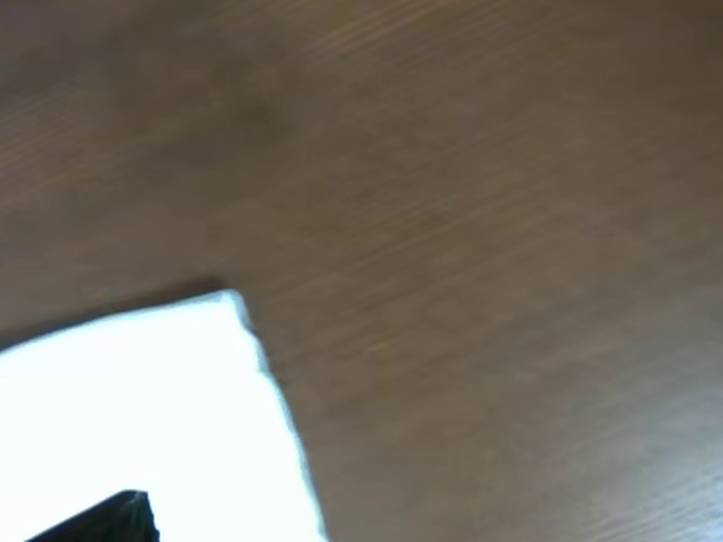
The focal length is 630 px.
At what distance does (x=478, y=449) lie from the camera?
23.6cm

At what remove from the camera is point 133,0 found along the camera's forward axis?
257 millimetres

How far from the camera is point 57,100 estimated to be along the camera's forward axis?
0.262 metres

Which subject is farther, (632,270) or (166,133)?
(166,133)

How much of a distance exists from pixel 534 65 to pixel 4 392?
24.0cm

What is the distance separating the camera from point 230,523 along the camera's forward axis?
0.250 metres

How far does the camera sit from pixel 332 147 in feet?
0.805

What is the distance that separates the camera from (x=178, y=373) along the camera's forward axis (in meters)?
0.254

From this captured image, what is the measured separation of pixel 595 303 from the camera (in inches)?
9.03

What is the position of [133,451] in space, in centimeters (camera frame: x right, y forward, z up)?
(-8.7, 25.7, -7.0)

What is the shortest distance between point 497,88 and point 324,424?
0.143 meters

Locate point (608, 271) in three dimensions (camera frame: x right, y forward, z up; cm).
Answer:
(9.4, 22.9, 0.0)

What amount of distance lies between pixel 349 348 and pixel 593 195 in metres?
0.109

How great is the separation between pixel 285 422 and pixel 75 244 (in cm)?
10.6

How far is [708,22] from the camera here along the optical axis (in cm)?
22.3

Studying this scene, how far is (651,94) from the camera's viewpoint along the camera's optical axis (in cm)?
22.6

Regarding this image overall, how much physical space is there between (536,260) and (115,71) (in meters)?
0.176

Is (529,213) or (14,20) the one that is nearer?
(529,213)

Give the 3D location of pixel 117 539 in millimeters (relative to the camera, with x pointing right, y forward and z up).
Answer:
(-32, 88, -36)

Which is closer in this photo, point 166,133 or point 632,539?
point 632,539

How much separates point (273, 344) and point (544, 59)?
14.9cm
